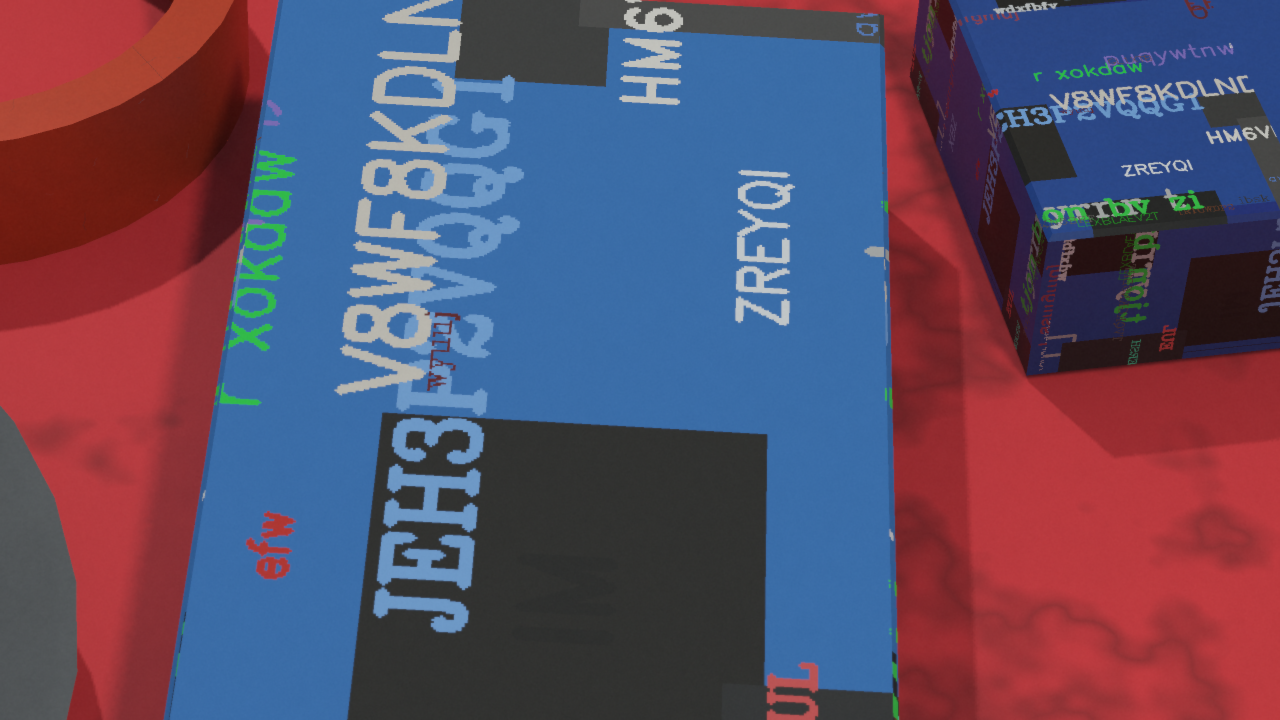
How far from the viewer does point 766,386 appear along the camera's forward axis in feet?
1.703

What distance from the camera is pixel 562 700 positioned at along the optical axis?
0.477 m

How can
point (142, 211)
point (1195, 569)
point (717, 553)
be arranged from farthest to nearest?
point (142, 211), point (1195, 569), point (717, 553)

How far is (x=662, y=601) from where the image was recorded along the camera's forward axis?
19.29 inches

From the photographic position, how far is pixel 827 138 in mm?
557

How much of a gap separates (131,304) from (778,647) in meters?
0.137

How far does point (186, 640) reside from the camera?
0.481 metres

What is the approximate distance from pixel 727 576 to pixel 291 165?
0.319 ft

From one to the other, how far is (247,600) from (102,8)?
16.8 centimetres

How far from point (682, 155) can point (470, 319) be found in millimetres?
46

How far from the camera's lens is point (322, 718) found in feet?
1.552

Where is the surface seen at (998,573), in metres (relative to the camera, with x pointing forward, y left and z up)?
(0.545, -0.050, -0.030)

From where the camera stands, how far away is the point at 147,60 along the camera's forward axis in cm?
57.9

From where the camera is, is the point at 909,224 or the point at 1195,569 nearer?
the point at 1195,569

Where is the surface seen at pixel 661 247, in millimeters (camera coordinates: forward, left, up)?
(538, -3, 16)

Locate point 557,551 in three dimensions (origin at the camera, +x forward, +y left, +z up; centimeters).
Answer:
(49.5, 1.1, -2.4)

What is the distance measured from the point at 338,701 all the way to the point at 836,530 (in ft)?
0.229

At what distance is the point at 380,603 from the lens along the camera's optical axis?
487 mm

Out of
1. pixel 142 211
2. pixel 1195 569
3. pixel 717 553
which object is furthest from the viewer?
pixel 142 211

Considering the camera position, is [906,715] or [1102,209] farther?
[1102,209]

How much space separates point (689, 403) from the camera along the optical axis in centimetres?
51.6

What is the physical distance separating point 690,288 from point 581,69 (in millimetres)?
49
